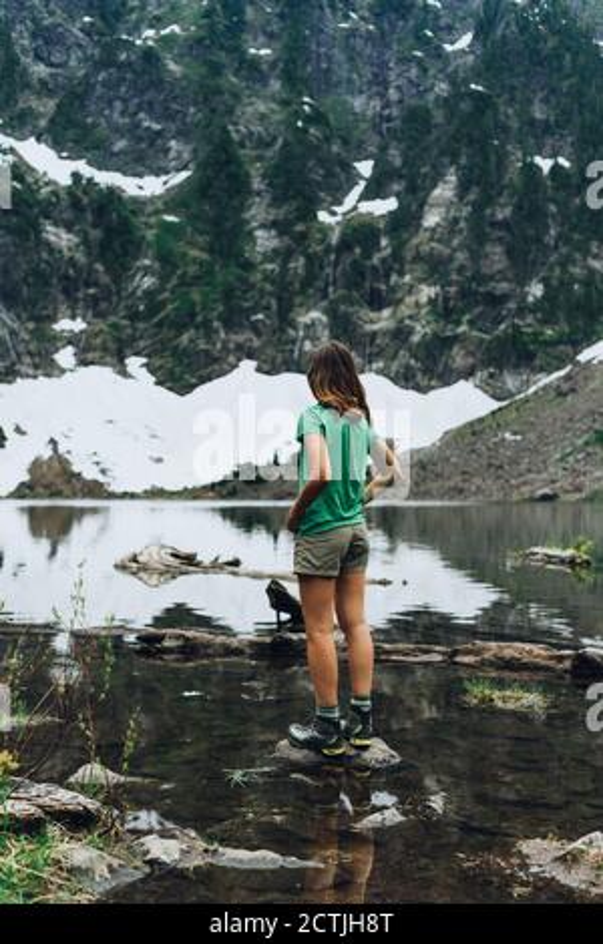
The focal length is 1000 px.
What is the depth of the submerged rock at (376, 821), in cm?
630.1
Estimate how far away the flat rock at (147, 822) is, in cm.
622.3
